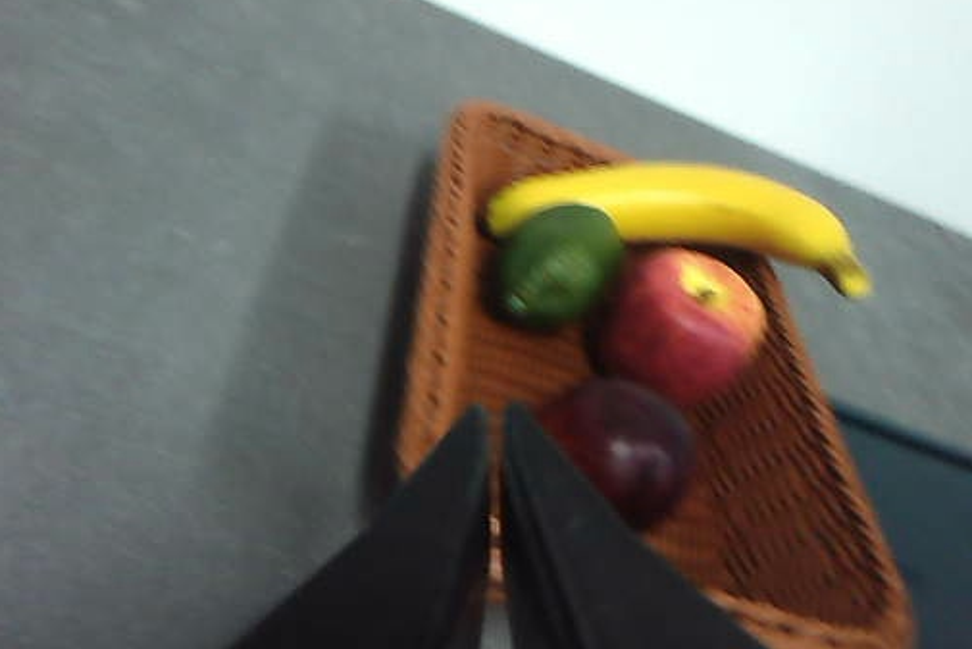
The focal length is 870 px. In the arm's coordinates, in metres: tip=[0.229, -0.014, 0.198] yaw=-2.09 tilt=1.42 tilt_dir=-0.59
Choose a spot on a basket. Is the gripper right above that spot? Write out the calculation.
Basket: pixel (774, 532)
Spot straight below the gripper: below the image
Error right in the image ≈ 0.190 m
Error up in the image ≈ 0.160 m
Image right, in the arm's axes = (cos(yaw), sin(yaw)) = (cos(-2.09), sin(-2.09)) = (-0.496, -0.868)
Image up, in the arm's axes = (-sin(yaw), cos(yaw)) = (0.868, -0.496)
Move = error right * image right + error up * image up = 0.190 * (-0.496, -0.868) + 0.160 * (0.868, -0.496) = (0.045, -0.244) m
New position = tip + move = (0.229, -0.014) + (0.045, -0.244) = (0.274, -0.258) m
Distance to move = sqrt(0.045^2 + (-0.244)^2) = 0.248 m
Lined up (within 0.02 m)? 0.248 >= 0.02, so no
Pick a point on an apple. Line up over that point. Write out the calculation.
Apple: pixel (684, 324)
Spot straight below the gripper: below the image
Error right in the image ≈ 0.132 m
Error up in the image ≈ 0.216 m
Image right, in the arm's axes = (cos(yaw), sin(yaw)) = (cos(-2.09), sin(-2.09)) = (-0.496, -0.868)
Image up, in the arm's axes = (-sin(yaw), cos(yaw)) = (0.868, -0.496)
Move = error right * image right + error up * image up = 0.132 * (-0.496, -0.868) + 0.216 * (0.868, -0.496) = (0.122, -0.222) m
New position = tip + move = (0.229, -0.014) + (0.122, -0.222) = (0.351, -0.236) m
Distance to move = sqrt(0.122^2 + (-0.222)^2) = 0.253 m
Already lined up (within 0.02 m)? 0.253 >= 0.02, so no
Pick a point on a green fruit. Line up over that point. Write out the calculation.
Green fruit: pixel (561, 259)
Spot straight below the gripper: below the image
Error right in the image ≈ 0.078 m
Error up in the image ≈ 0.246 m
Image right, in the arm's axes = (cos(yaw), sin(yaw)) = (cos(-2.09), sin(-2.09)) = (-0.496, -0.868)
Image up, in the arm's axes = (-sin(yaw), cos(yaw)) = (0.868, -0.496)
Move = error right * image right + error up * image up = 0.078 * (-0.496, -0.868) + 0.246 * (0.868, -0.496) = (0.175, -0.190) m
New position = tip + move = (0.229, -0.014) + (0.175, -0.190) = (0.404, -0.204) m
Distance to move = sqrt(0.175^2 + (-0.190)^2) = 0.258 m
Already lined up (within 0.02 m)? 0.258 >= 0.02, so no
